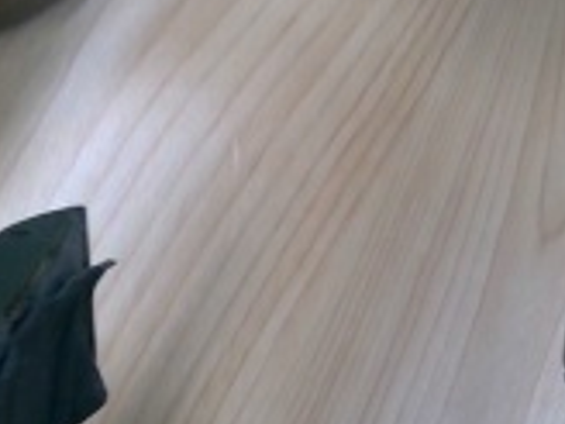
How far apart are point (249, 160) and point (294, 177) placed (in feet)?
0.038

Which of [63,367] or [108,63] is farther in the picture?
[108,63]

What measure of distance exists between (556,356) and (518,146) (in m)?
0.058

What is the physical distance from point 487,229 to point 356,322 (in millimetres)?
46

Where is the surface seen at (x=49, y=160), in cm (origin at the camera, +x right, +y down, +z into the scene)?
(-5.3, -1.2, 16.8)

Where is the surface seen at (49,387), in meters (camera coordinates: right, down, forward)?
(-0.025, 0.019, 0.079)

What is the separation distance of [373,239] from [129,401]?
2.74 inches

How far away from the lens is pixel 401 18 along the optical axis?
212 mm

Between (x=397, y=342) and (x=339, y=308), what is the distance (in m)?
0.016

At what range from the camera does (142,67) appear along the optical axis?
0.603ft

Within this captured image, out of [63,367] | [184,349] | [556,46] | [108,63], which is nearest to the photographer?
[63,367]

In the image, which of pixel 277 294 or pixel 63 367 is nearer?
pixel 63 367

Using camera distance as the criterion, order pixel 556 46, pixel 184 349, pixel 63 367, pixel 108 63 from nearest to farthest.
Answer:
pixel 63 367
pixel 184 349
pixel 108 63
pixel 556 46

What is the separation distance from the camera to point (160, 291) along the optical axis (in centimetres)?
16.3

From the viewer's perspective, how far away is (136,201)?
16.9 centimetres

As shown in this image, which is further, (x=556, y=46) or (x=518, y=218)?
(x=556, y=46)

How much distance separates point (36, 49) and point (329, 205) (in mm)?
79

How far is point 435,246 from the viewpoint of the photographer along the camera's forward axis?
0.611ft

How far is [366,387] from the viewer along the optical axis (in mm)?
167

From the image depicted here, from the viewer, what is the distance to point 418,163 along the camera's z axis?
19.5cm

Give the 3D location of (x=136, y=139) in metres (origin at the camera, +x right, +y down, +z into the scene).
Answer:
(-0.034, -0.017, 0.176)

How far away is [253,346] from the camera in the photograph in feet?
0.536

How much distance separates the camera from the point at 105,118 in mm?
176
